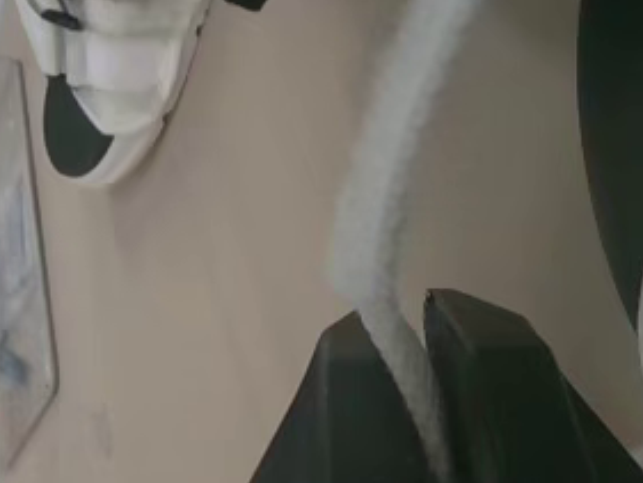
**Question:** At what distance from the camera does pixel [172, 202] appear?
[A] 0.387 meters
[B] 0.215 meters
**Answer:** A

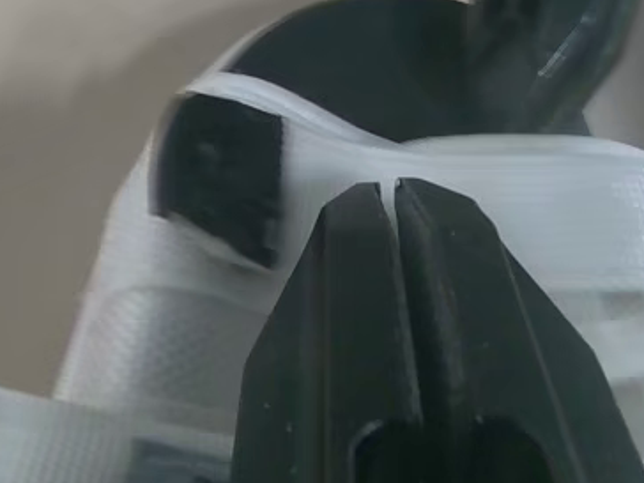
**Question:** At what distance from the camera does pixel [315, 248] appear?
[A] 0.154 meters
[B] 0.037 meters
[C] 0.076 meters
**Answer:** C

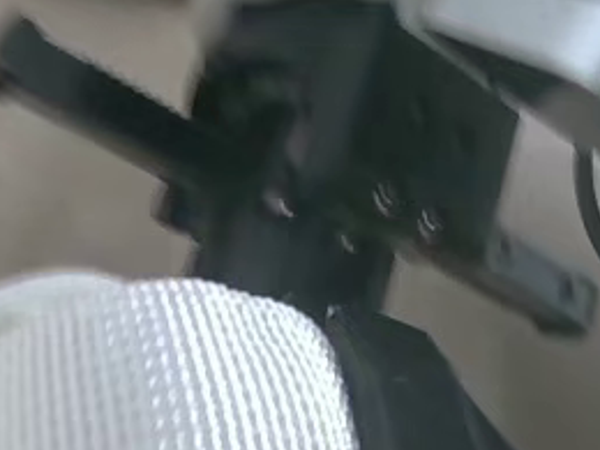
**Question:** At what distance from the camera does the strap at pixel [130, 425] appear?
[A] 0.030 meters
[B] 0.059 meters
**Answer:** B

